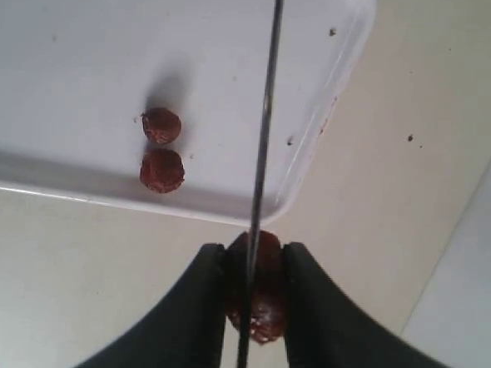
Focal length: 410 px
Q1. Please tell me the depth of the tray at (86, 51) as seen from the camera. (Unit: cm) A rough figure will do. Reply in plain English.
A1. The camera sees the tray at a depth of 23 centimetres.

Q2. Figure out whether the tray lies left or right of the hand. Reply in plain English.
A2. For alignment with the tray, the direction of travel is left.

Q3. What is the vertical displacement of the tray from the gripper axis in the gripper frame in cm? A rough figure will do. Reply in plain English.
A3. The tool-frame vertical offset from the gripper line to the tray comes out to 5 centimetres up.

